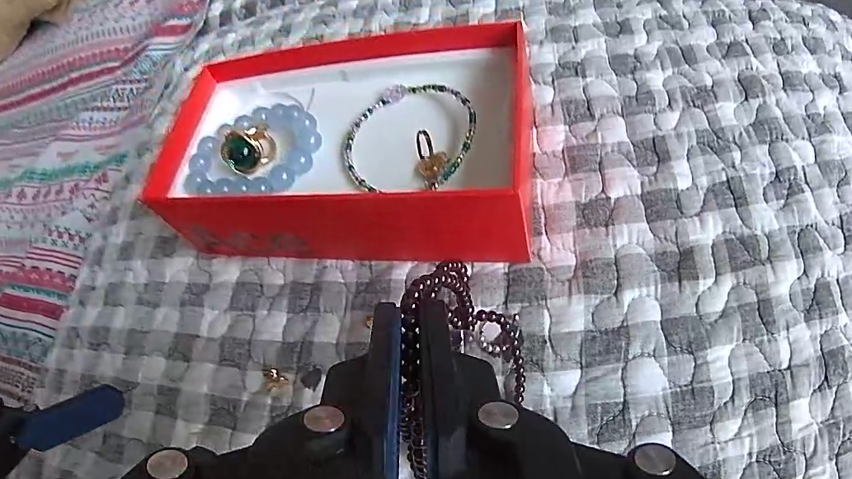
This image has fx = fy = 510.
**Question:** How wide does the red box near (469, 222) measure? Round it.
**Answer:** 11 centimetres

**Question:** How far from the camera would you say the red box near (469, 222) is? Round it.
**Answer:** 19 centimetres

